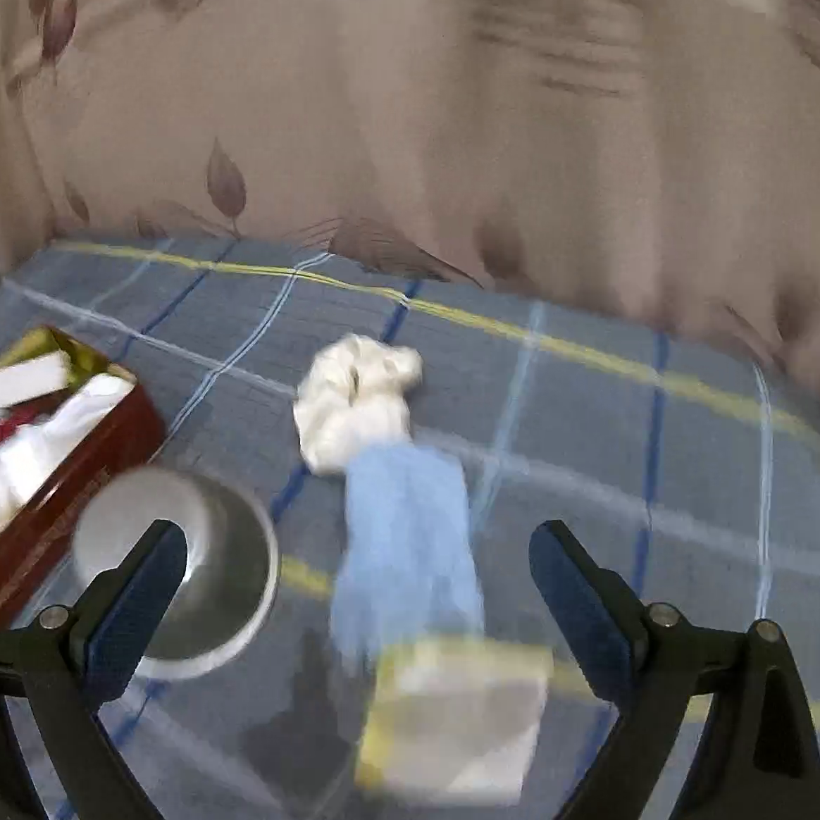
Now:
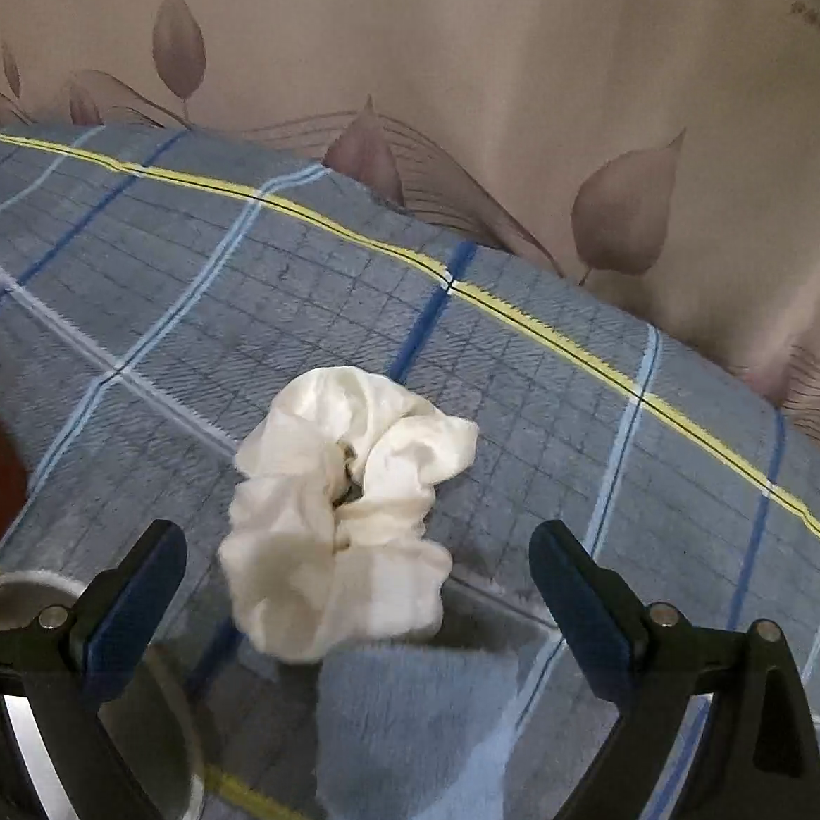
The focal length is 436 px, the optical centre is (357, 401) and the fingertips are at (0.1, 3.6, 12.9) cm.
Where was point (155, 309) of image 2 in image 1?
[240, 338]
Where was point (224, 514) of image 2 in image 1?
[292, 420]
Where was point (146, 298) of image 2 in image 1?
[233, 333]
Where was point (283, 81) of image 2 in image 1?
[295, 203]
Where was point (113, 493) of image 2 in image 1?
[227, 419]
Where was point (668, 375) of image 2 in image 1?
[556, 324]
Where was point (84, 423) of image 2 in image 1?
[205, 393]
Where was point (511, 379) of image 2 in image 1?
[449, 342]
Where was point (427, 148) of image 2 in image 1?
[388, 233]
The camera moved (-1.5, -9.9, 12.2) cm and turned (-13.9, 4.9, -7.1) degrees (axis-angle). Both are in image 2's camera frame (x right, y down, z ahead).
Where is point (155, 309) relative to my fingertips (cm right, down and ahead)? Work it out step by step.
In image 1: (240, 338)
Lens distortion: noticeable, but triangulation still works here
Corrected for the turn = (240, 338) rotated by (13.9, -4.9, 7.1) degrees = (205, 202)
Parallax in y = 202 - 309 = -107 px
Pixels from centre = 202 - 401 = -199 px
Depth = (focal length * move down - pixels from centre * move ahead) / parallax = (436 * (-9.9) - (-199) * 12.2) / (-107) = (-4316.4 - (-2427.8)) / (-107) = -1888.6 / (-107) = 17.7 cm
Right of the camera ~ -9.0 cm
Down from the camera ~ -4.1 cm
Offset = (right, down, depth) - fingertips = (-9.0, -4.1, 17.7) - (0.1, 3.6, 12.9) = (-9.1, -7.7, 4.8) cm
Would the fingertips close on that exact spot? no
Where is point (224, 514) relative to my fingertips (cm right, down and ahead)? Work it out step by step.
In image 1: (292, 420)
Lens distortion: small
Corrected for the turn = (292, 420) rotated by (13.9, -4.9, 7.1) degrees = (256, 302)
Parallax in y = 302 - 514 = -212 px
Pixels from centre = 302 - 401 = -99 px
Depth = (focal length * move down - pixels from centre * move ahead) / parallax = (436 * (-9.9) - (-99) * 12.2) / (-212) = (-4316.4 - (-1207.8)) / (-212) = -3108.6 / (-212) = 14.7 cm
Right of the camera ~ -4.8 cm
Down from the camera ~ 4.0 cm
Offset = (right, down, depth) - fingertips = (-4.8, 4.0, 14.7) - (0.1, 3.6, 12.9) = (-4.9, 0.4, 1.8) cm
Would the fingertips close on that exact spot? no
